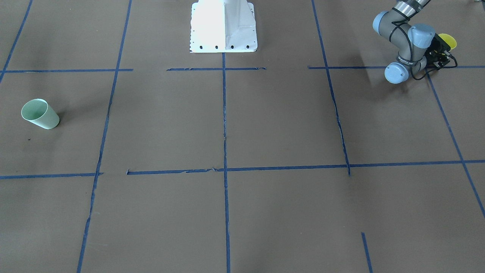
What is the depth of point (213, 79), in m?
0.973
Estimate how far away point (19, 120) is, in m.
0.868
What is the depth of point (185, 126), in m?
0.891
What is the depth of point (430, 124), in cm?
93.5
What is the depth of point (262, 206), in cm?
79.2
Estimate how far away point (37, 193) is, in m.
0.781
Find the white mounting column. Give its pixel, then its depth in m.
(217, 26), 0.997 m
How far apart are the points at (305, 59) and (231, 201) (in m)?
0.622
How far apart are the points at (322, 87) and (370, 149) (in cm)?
28.1
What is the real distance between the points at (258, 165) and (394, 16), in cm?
69.6
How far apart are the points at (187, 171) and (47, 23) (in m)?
0.866
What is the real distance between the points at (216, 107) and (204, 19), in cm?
37.5
